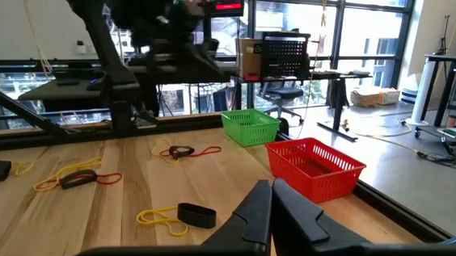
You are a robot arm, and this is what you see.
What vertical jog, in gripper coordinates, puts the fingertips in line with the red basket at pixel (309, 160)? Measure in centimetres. 15.9 down
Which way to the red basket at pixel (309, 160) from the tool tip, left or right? right
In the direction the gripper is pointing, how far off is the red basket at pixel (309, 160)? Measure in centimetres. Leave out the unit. 39.3
